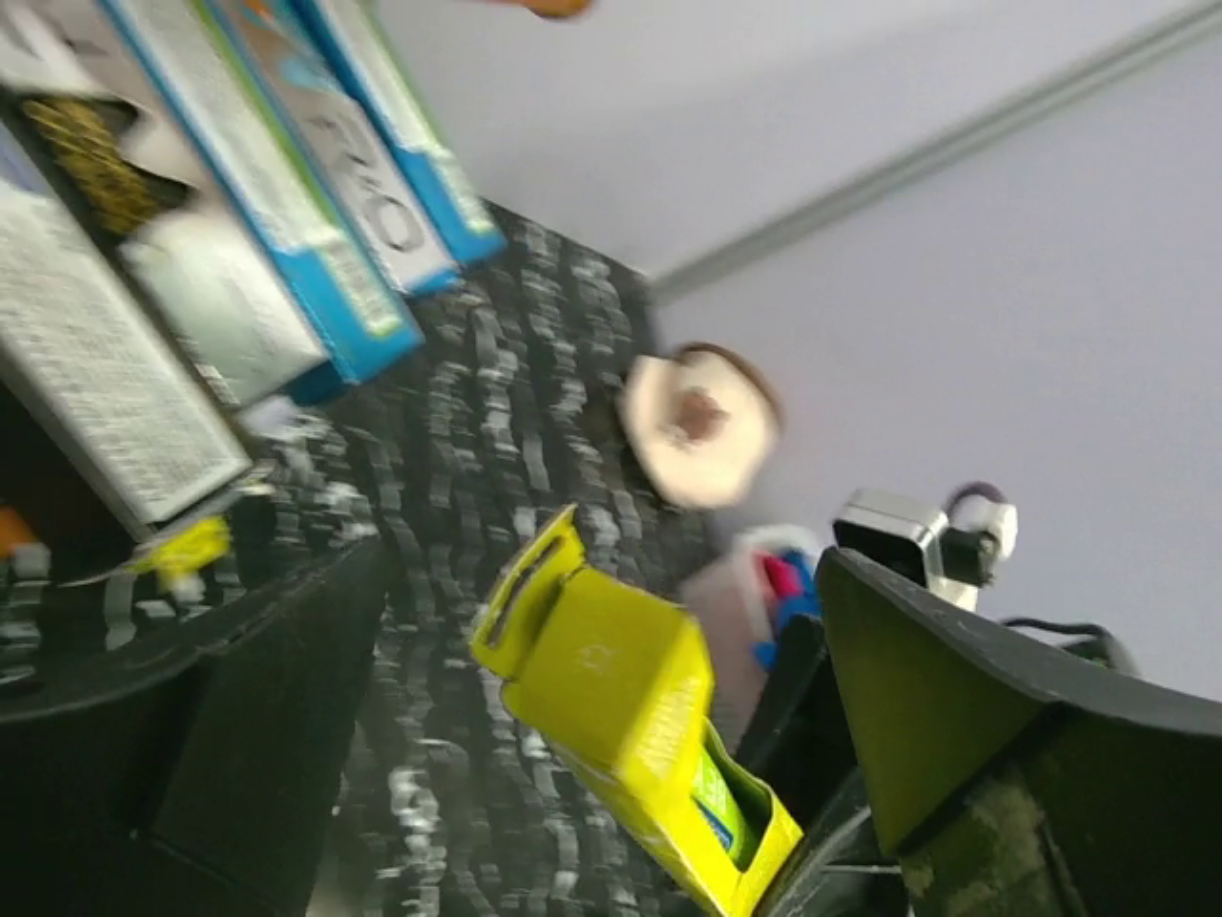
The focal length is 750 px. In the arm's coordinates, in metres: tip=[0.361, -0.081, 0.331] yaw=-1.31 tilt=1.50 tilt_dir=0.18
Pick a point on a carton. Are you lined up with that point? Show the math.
Carton: at (579, 640)
Where the gripper would land if lowered vertically: (529, 587)
Offset right in the image ≈ 0.013 m
Offset up in the image ≈ -0.009 m
Image right, in the arm's axes = (cos(yaw), sin(yaw)) = (cos(-1.31), sin(-1.31)) = (0.258, -0.966)
Image up, in the arm's axes = (-sin(yaw), cos(yaw)) = (0.966, 0.258)
Move = offset right × image right + offset up × image up = 0.013 × (0.258, -0.966) + (-0.009) × (0.966, 0.258) = (-0.005, -0.015) m
New position = tip + move = (0.361, -0.081) + (-0.005, -0.015) = (0.356, -0.096) m
Distance to move = √((-0.005)² + (-0.015)²) = 0.016 m
Lined up (within 0.02 m)? 0.016 < 0.02, so yes
